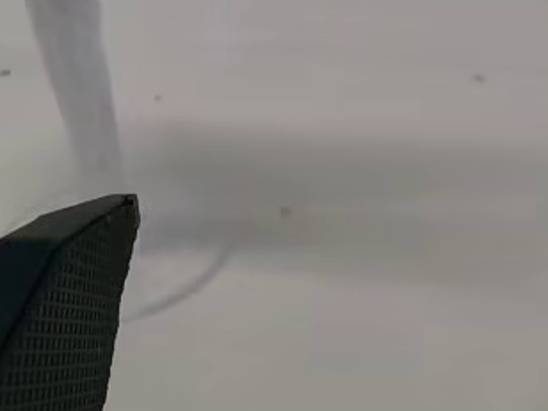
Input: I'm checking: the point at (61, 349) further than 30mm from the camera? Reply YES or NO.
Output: YES
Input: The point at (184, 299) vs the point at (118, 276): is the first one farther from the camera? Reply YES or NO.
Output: YES
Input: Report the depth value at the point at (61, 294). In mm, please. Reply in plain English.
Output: Somewhere near 75mm.
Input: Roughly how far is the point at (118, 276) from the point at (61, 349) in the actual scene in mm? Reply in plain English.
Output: Around 24mm, point to point.
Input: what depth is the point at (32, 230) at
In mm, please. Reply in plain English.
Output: I'd estimate 81mm.
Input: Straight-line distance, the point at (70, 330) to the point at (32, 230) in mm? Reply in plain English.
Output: 12mm
